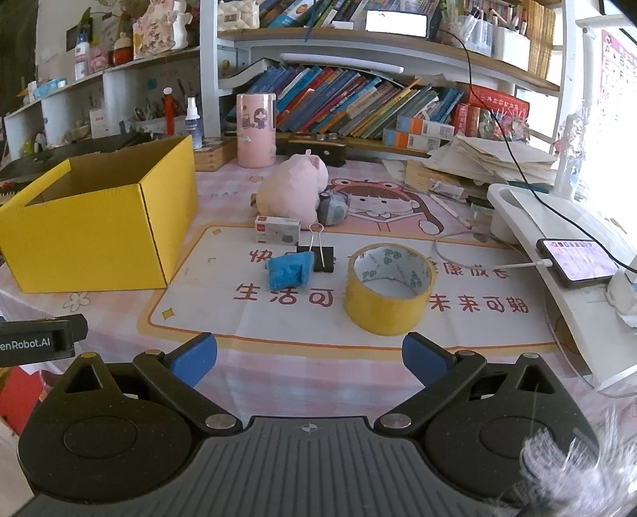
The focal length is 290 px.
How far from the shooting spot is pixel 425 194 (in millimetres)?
530

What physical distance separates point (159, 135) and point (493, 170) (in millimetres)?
914

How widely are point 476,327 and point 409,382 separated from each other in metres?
0.104

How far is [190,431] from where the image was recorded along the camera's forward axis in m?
0.051

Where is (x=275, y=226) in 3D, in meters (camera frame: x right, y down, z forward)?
(-0.038, -0.045, 0.352)

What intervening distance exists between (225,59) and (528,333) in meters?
0.961

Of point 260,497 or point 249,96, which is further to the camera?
point 249,96

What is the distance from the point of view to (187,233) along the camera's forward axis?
1.261ft

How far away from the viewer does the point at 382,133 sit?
0.714m

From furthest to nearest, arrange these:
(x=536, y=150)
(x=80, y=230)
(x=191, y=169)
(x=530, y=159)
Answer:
(x=536, y=150), (x=530, y=159), (x=191, y=169), (x=80, y=230)

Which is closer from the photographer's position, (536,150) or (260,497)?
(260,497)

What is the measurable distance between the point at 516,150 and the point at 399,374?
1.912 ft

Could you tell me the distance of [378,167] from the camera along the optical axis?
0.652 m

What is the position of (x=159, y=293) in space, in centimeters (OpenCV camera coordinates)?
(-15.6, 3.1, 28.6)

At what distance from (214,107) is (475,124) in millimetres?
720

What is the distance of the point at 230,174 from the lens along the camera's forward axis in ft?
1.901

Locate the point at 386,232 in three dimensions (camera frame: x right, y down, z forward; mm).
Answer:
(110, -44, 403)

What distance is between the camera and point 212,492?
0.117 feet

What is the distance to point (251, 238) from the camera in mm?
378

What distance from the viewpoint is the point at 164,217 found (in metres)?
0.289

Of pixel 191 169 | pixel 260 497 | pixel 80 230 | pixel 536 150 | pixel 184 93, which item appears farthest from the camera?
pixel 184 93

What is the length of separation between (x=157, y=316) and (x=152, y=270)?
49 mm
